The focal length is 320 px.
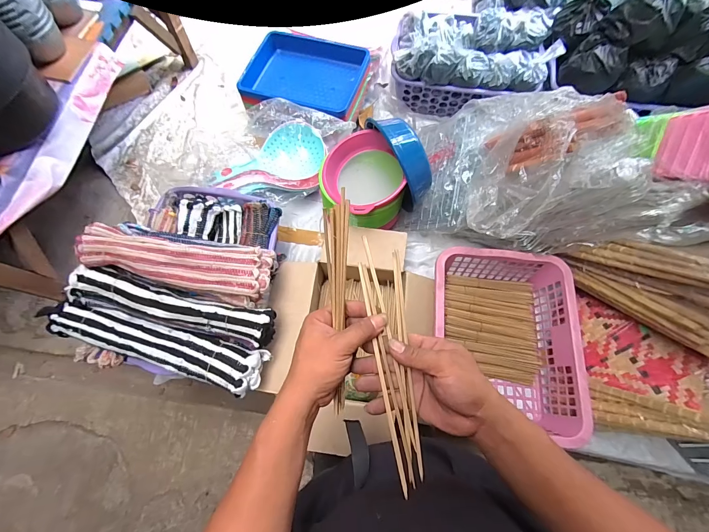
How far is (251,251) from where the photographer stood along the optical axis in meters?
0.647

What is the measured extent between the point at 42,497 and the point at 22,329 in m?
0.609

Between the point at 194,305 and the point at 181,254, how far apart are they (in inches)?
4.04

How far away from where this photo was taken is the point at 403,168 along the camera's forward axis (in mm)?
718

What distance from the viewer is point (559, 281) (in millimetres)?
761

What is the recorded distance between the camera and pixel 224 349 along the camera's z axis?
635 mm

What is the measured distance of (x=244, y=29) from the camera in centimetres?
177.8

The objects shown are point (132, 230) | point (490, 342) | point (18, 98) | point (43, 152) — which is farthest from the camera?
point (43, 152)

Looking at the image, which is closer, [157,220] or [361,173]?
[157,220]

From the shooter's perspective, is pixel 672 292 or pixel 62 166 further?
pixel 62 166

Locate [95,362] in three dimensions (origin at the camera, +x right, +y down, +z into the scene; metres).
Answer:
(-0.525, 0.195, 0.652)

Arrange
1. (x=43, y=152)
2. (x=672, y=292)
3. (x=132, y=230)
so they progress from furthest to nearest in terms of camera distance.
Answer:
(x=43, y=152)
(x=132, y=230)
(x=672, y=292)

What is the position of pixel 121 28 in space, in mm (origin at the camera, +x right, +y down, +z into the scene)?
(-869, -887, 1201)

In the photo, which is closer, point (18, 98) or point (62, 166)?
point (18, 98)

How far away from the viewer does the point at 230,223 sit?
820 millimetres

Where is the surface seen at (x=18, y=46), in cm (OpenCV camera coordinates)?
(-93.1, -60.9, 89.1)

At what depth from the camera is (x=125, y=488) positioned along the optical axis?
43.78 inches

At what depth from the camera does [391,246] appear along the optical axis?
0.764 meters

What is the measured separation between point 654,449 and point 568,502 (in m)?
0.725

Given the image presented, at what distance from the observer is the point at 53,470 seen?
3.761ft

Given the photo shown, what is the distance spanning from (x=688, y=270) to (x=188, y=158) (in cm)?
102.5

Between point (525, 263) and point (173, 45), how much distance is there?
1717 millimetres

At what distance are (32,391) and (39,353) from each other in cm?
13.9
